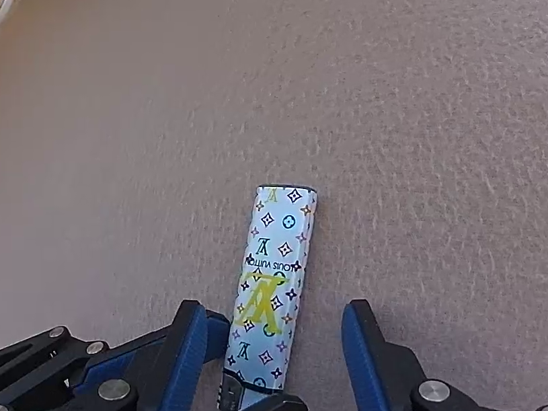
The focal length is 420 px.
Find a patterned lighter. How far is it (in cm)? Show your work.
Pixel: (283, 212)
Opposite edges: (237, 295), (299, 306)
Span in pixels = sqrt((299 - 237)^2 + (306 - 295)^2) = 63 px
Actual span: about 2.1 cm
Depth = focal length * actual span / span in pixels = 420 * 2.1 / 63 = 14.0 cm
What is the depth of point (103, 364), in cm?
12.3
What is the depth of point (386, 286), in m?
0.12
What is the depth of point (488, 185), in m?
0.11
